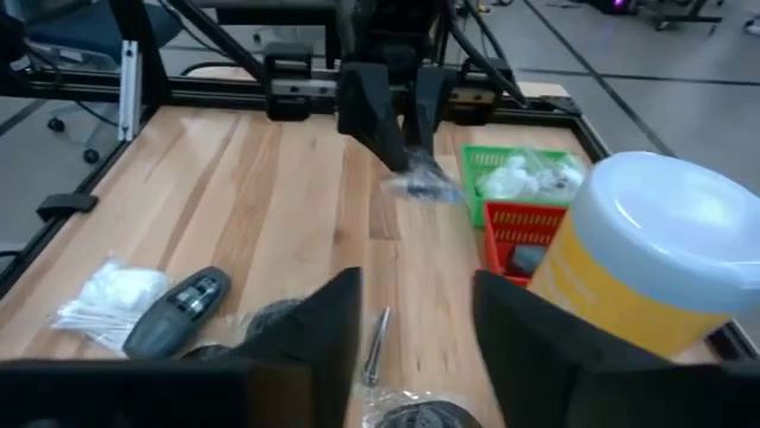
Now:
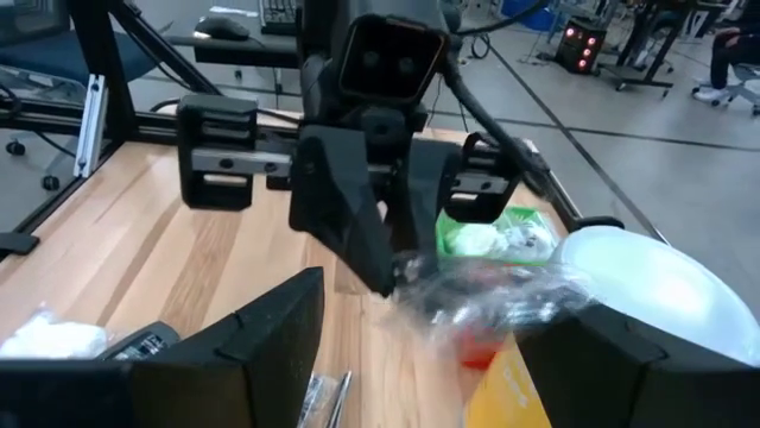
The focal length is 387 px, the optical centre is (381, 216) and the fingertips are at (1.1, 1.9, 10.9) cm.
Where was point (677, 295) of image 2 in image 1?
[704, 208]
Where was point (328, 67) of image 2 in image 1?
[359, 8]
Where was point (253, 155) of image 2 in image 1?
[311, 82]
